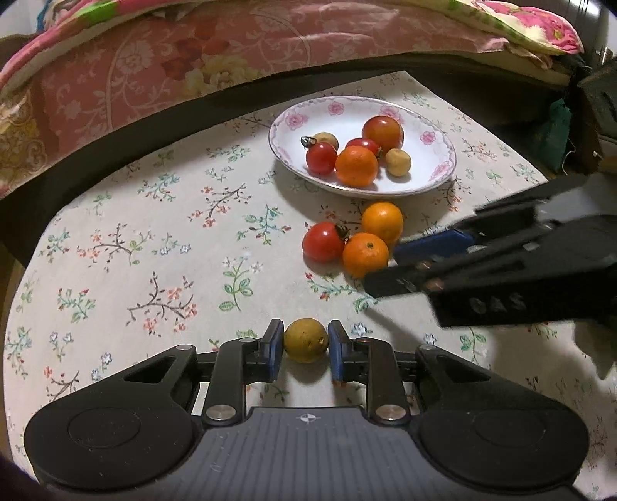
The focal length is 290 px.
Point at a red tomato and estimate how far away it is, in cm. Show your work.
Position in the image: (322, 242)
Edges: (302, 246), (343, 239)
Size in the image = sqrt((343 - 302)**2 + (246 - 239)**2) = 42 px
Actual size ~ 2.9 cm
Distance from the camera = focal length * actual size / size in the image = 290 * 2.9 / 42 = 20.0 cm
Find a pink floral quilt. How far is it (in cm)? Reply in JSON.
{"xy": [173, 58], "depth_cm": 22.8}
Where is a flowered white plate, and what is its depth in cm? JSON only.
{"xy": [347, 112], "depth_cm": 30.8}
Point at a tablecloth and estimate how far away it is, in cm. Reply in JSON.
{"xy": [154, 231], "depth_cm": 22.4}
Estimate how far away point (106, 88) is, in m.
0.211
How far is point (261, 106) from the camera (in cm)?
31.9
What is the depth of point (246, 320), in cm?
17.9
